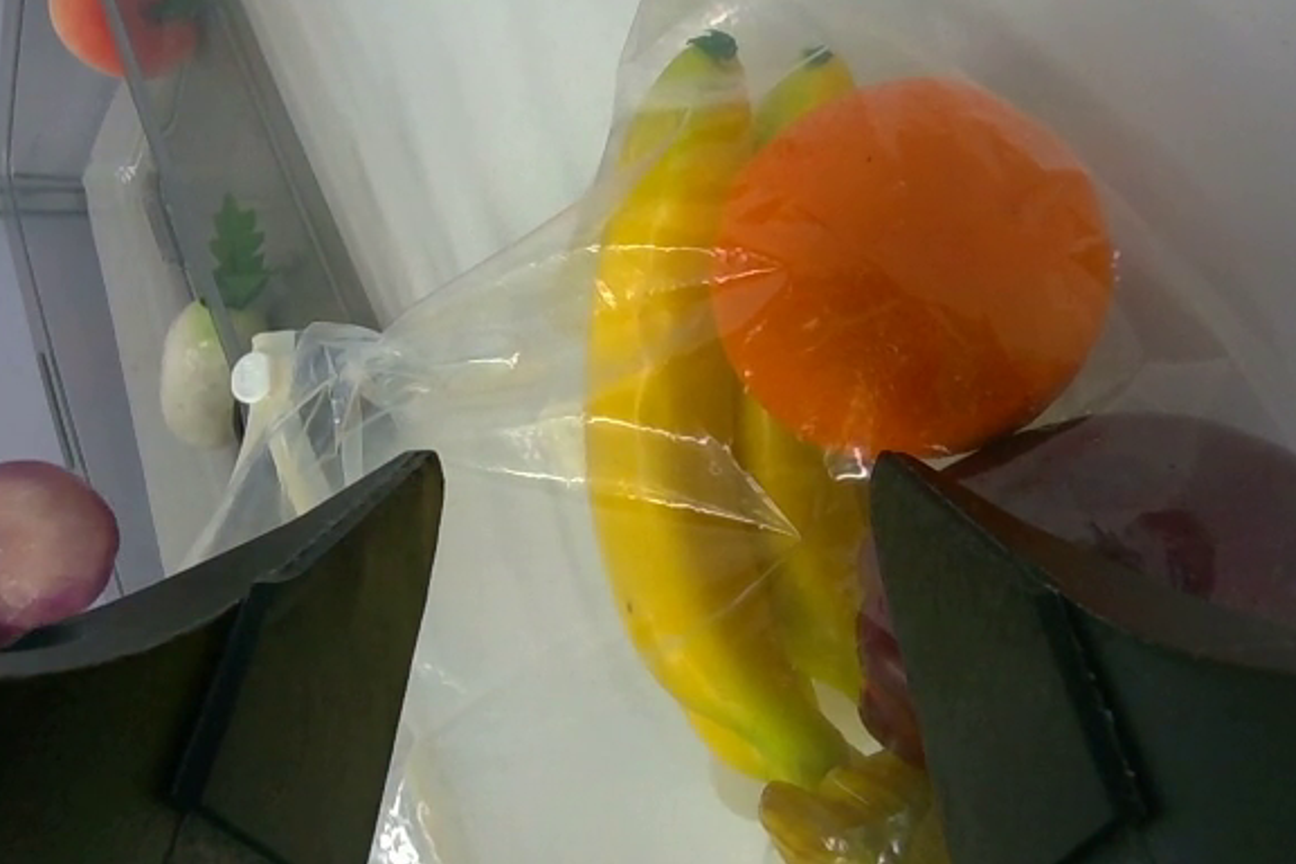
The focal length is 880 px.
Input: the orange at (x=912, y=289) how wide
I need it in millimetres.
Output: About 67 mm, judging by the image.
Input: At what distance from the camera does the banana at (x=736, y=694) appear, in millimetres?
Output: Around 198 mm.
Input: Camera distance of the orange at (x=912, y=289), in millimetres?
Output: That's 145 mm.
